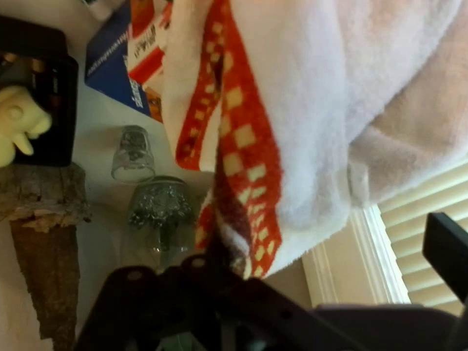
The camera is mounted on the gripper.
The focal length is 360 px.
Does the tumbler located at (134, 153) have a width below 20 mm?
A) Yes
B) No
B
Measured from the camera's view, what's the offset of the black tray located at (69, 112) from the tumbler located at (134, 153) in left/right, up/down and forward/back?
A) right 33 mm, down 35 mm and back 86 mm
B) right 33 mm, up 35 mm and back 86 mm
C) left 33 mm, down 35 mm and back 86 mm
D) left 33 mm, up 35 mm and back 86 mm
D
